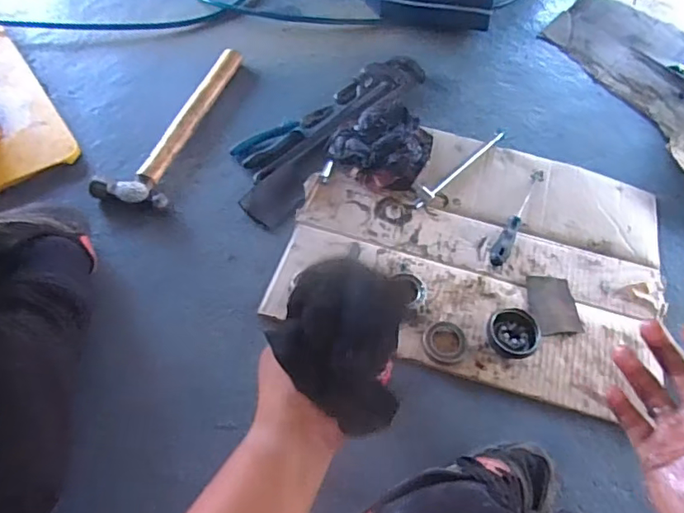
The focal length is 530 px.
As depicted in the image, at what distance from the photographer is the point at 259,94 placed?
102.4 centimetres

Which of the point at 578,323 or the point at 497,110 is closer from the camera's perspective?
the point at 578,323

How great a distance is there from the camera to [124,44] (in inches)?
42.62

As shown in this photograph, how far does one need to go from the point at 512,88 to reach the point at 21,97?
917mm

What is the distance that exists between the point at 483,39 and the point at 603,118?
0.310m

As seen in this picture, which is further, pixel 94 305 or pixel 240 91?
pixel 240 91

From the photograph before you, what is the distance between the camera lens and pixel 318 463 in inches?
15.67

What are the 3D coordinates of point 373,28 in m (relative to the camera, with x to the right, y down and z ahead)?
(0.067, -0.482, 1.122)

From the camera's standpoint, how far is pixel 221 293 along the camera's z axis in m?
0.788

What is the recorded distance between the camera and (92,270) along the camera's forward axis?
77.1cm

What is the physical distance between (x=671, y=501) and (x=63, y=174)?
92.4 cm

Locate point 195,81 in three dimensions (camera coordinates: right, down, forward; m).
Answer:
(-0.275, -0.333, 1.029)

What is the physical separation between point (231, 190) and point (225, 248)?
4.49 inches

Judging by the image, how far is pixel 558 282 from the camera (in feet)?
2.632

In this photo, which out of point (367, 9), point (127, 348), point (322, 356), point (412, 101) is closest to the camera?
point (322, 356)

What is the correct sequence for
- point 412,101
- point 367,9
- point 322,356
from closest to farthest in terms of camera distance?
point 322,356 → point 412,101 → point 367,9

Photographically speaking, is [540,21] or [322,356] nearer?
[322,356]

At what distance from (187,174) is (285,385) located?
0.596 meters

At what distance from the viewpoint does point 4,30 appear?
105.8 cm

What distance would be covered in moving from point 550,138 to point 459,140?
17.8 cm

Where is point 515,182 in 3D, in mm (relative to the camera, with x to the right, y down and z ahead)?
(297, -126, 894)

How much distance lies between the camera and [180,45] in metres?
1.092

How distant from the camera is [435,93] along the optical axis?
1031mm
